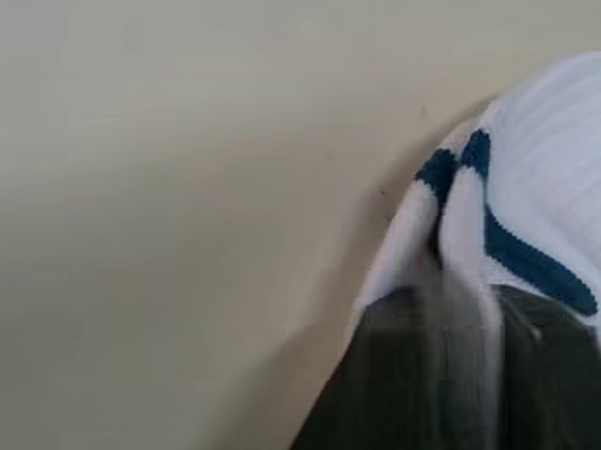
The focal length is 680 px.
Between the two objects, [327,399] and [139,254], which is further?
[139,254]

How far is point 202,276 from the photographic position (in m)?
0.098

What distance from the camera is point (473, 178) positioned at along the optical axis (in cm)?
10.5

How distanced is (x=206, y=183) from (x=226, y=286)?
1.5cm

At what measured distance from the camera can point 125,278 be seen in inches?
3.71

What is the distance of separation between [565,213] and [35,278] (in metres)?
0.081

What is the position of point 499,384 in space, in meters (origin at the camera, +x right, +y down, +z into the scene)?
(0.023, 0.019, 0.076)

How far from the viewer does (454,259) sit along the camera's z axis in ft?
0.294

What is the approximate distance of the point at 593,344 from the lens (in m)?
0.071

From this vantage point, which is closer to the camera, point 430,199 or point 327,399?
point 327,399

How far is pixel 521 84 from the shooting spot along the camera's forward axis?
12.5 cm

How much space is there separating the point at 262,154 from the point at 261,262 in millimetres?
17

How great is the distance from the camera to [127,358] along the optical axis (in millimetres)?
91

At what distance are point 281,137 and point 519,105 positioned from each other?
43mm

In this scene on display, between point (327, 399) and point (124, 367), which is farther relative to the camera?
point (124, 367)

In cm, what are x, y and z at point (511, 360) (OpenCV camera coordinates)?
(2.4, 1.6, 7.5)

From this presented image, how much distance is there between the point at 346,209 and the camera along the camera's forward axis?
0.109m

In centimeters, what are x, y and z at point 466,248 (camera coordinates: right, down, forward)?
(2.3, 0.3, 9.1)

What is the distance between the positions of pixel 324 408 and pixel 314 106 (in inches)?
2.29

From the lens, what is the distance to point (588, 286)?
0.353ft
